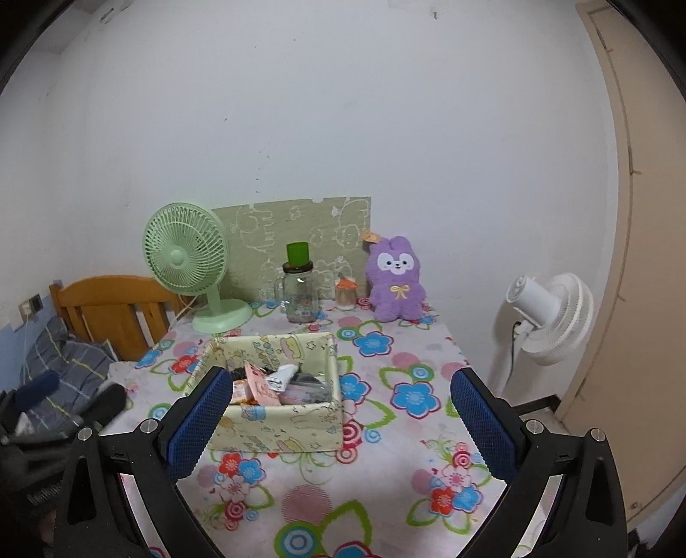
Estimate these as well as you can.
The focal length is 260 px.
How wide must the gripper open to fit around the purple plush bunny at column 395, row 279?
Roughly 13 cm.
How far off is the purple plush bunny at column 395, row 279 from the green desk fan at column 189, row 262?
46 cm or so.
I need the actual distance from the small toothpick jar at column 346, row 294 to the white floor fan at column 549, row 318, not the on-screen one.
58 cm
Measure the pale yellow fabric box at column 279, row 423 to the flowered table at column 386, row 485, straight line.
They're about 15 cm apart.
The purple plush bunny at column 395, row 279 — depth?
I'd estimate 61 cm.
